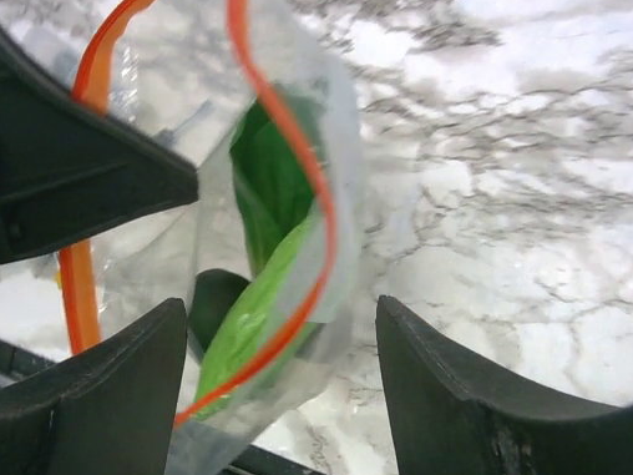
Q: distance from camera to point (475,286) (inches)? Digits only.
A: 15.2
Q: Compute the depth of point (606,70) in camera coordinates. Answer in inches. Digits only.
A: 15.1
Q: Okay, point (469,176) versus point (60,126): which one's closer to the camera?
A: point (60,126)
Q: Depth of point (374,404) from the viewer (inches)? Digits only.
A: 15.4
